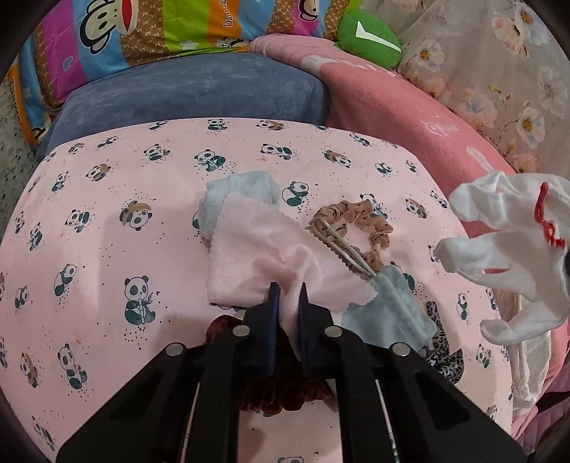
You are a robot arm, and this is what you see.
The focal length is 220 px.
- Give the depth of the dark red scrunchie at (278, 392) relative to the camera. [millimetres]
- Roughly 91 millimetres.
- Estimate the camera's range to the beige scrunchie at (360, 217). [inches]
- Roughly 7.5 inches.
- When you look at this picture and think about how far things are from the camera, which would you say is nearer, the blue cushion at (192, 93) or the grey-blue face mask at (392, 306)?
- The grey-blue face mask.
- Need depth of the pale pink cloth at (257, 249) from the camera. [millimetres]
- Roughly 130 millimetres.
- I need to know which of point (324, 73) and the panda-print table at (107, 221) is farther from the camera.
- Point (324, 73).
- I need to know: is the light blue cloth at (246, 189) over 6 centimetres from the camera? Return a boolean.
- True
